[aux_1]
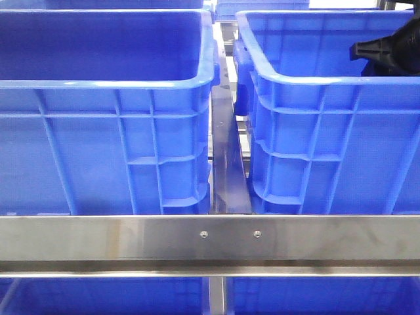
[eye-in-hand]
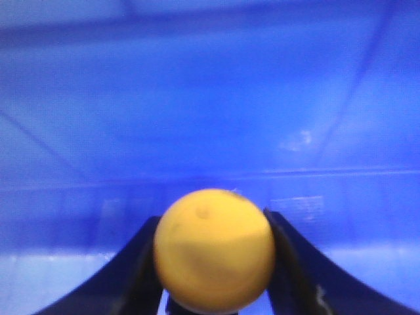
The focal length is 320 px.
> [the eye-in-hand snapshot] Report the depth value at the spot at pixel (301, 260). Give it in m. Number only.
0.081
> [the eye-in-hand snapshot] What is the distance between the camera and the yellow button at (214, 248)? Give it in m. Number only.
0.095
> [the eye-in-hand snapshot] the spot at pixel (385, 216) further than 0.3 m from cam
Nope.
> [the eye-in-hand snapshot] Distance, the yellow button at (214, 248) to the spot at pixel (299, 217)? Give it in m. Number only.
0.111
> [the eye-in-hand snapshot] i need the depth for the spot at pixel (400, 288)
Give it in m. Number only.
0.171
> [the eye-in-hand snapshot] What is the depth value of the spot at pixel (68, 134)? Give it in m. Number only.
0.155
